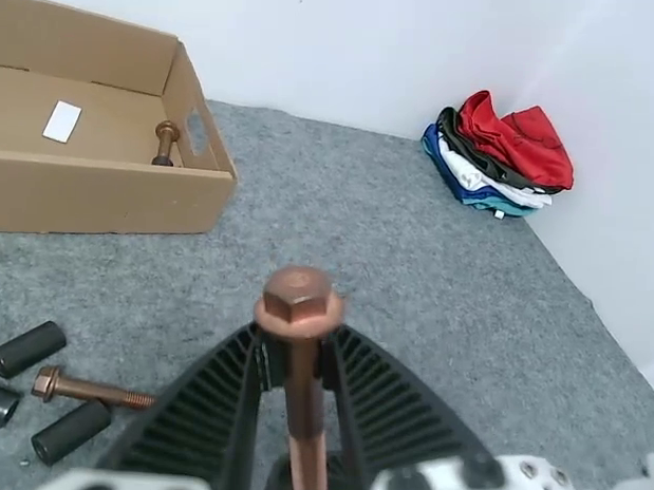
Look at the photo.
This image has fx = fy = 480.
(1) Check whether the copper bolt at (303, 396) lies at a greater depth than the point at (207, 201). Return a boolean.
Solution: False
